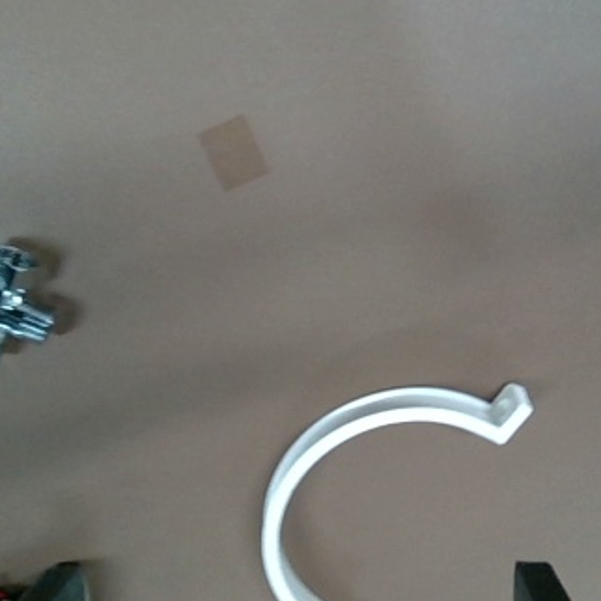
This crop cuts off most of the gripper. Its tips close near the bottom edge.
The white C-shaped clip @ [301, 458] is on the left or the right of the end effector?
=> Left
